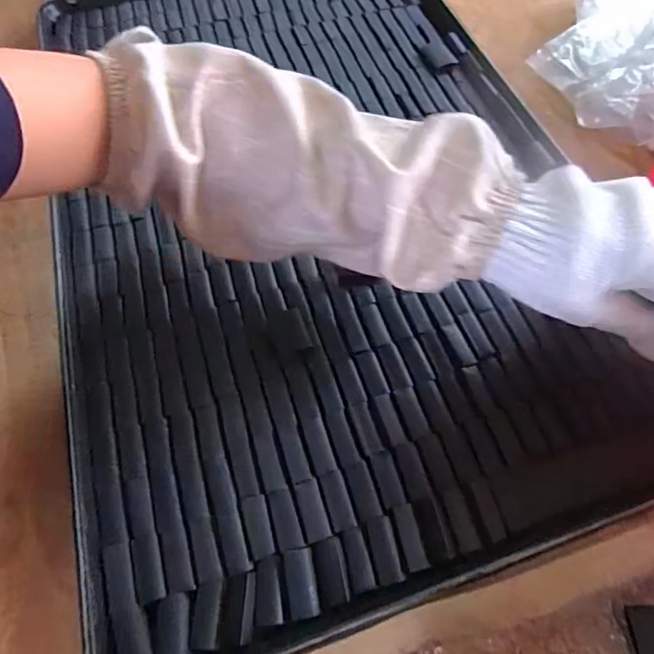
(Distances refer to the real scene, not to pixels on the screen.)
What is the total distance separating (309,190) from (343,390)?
0.132 metres

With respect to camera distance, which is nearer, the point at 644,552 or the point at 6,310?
the point at 644,552

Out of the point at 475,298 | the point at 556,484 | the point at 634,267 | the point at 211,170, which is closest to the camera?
the point at 634,267

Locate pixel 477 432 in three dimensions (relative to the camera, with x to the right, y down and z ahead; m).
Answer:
(0.091, 0.061, 0.328)

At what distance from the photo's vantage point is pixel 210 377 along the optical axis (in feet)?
1.123

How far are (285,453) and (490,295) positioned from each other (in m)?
0.172

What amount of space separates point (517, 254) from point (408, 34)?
1.142ft

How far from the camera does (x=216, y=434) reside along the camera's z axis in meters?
0.329

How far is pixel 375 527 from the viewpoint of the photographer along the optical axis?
0.305 m

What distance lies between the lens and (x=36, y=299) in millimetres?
380

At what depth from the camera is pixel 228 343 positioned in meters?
0.354

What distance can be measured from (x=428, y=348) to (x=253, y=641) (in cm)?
18.8

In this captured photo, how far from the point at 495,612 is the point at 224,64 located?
0.308 metres

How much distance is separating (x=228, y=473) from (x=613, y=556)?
0.693ft

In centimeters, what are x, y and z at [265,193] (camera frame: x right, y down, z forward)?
(-3.4, -7.5, 28.8)

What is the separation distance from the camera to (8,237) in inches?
16.07

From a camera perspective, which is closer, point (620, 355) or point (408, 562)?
point (408, 562)

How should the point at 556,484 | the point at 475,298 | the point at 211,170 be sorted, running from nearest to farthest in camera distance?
the point at 211,170 < the point at 556,484 < the point at 475,298

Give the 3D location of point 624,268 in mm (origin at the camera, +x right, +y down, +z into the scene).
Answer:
(140, -28, 247)

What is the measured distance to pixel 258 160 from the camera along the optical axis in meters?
0.272

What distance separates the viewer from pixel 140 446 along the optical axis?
0.327 m

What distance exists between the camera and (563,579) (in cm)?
28.6

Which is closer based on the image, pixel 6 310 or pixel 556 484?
pixel 556 484
